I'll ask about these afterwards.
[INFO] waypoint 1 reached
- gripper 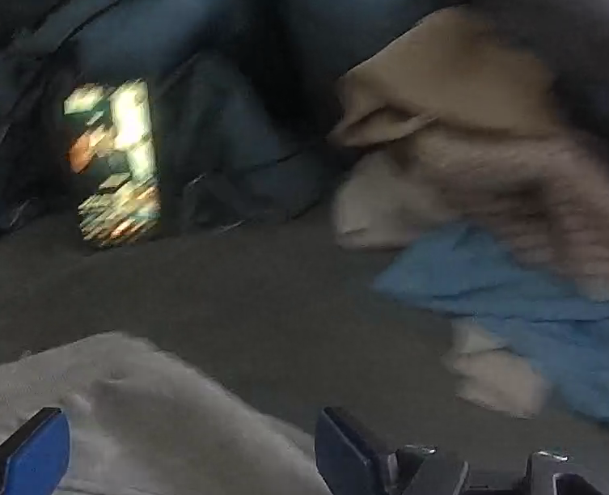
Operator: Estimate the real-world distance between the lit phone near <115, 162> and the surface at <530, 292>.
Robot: Around 38.3cm
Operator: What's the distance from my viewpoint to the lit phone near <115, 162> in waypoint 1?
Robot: Around 54.3cm
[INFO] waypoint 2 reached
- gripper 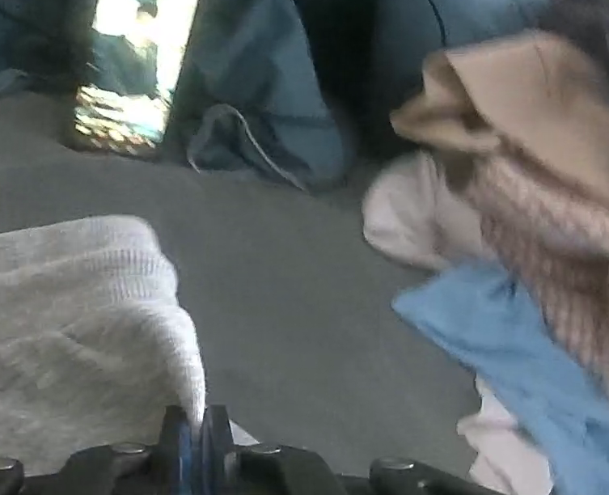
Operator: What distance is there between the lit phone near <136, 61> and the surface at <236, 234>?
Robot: Around 16.4cm
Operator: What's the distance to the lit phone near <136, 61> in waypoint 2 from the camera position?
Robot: Around 44.1cm
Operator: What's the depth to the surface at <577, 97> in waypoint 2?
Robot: Around 46.6cm
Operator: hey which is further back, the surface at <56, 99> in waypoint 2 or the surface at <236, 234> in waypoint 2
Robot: The surface at <56, 99> in waypoint 2
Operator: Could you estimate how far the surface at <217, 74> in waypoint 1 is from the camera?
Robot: Around 60.1cm
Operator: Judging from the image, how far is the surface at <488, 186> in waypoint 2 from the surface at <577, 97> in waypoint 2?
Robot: Around 13.6cm
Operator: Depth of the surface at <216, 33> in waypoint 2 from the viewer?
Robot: Around 48.4cm
